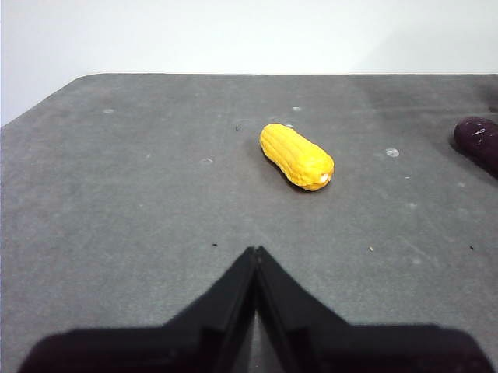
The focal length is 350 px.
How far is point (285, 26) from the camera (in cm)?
68.6
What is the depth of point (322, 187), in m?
0.380
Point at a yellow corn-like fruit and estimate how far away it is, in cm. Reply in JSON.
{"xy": [296, 156], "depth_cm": 36.8}
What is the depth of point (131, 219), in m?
0.336
